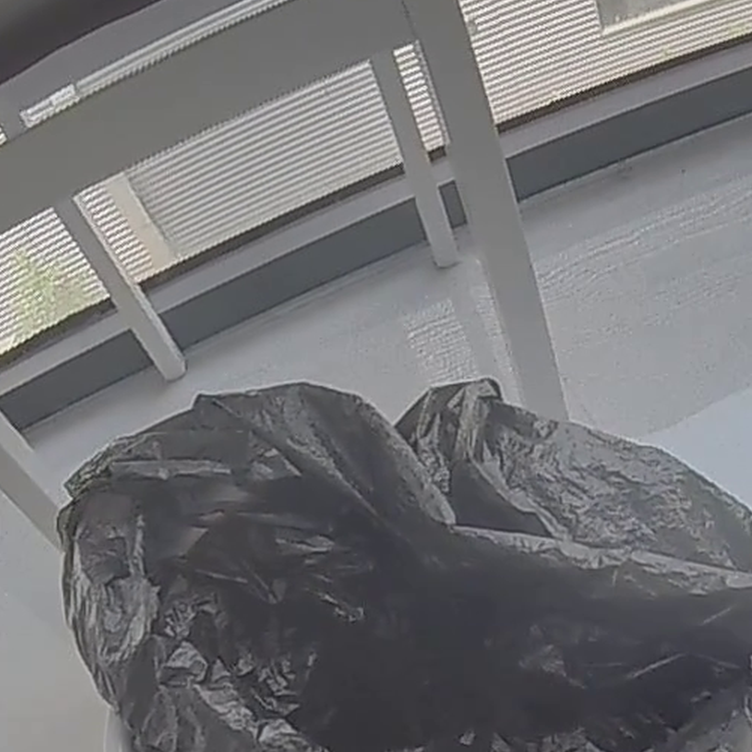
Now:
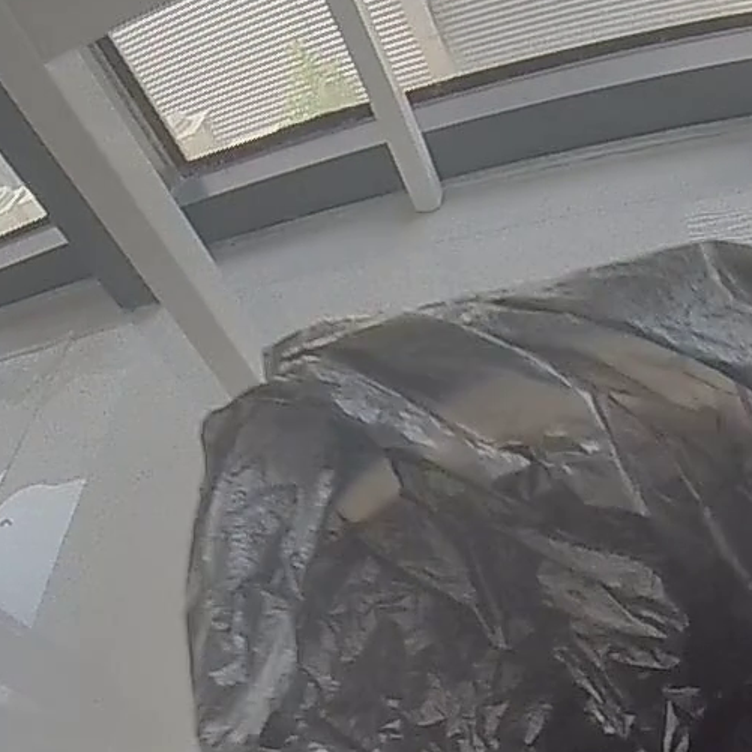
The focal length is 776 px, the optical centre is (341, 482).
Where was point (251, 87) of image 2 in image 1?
[5, 304]
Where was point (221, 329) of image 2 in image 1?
[37, 487]
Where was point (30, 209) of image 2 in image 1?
out of view
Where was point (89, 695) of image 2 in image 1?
out of view
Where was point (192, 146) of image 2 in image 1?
out of view
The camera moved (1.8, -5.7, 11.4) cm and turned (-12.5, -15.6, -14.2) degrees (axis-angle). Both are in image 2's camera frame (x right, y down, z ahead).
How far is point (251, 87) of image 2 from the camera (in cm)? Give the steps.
Same point in image 1: (5, 304)
Lens distortion: too large to triangulate
Depth by eye: about 77.8 cm
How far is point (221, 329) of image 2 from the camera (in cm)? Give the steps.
Same point in image 1: (37, 487)
Lens distortion: too large to triangulate
Depth by eye: about 39.9 cm
